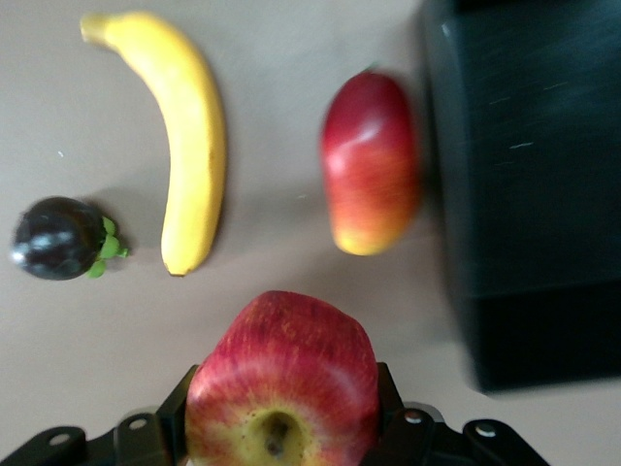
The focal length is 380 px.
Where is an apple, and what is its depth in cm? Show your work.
Location: (283, 393)
Edge pixels: (192, 378), (376, 378)
Size in pixels = 376 − 192 = 184 px
Real size ≈ 6.3 cm
Distance = focal length × real size / size in pixels = 380 × 6.3 / 184 = 13.0 cm
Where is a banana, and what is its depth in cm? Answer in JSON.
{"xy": [156, 50], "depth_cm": 23.5}
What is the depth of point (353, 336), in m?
0.14
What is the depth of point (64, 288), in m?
0.33
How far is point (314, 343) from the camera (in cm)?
13.0
